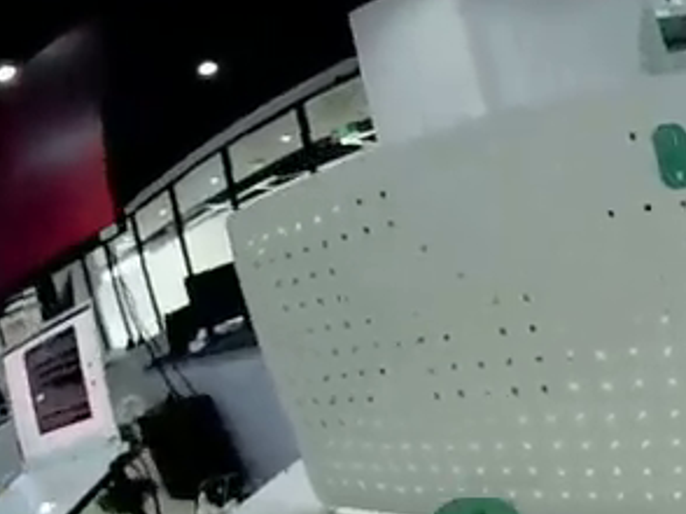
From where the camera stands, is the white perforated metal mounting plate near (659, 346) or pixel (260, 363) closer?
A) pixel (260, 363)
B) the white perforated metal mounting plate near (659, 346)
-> B
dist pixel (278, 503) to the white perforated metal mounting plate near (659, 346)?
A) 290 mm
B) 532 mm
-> B
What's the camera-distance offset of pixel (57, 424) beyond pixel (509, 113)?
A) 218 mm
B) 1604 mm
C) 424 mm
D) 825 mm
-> C
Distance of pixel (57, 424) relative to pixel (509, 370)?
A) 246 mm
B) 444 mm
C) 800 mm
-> C
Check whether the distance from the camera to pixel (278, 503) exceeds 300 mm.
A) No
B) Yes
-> B
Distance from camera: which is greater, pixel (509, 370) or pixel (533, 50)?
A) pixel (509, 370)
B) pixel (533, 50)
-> B
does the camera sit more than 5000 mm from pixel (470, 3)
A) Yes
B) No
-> B
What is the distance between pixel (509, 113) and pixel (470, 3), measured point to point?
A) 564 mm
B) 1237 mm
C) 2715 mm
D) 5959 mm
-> C
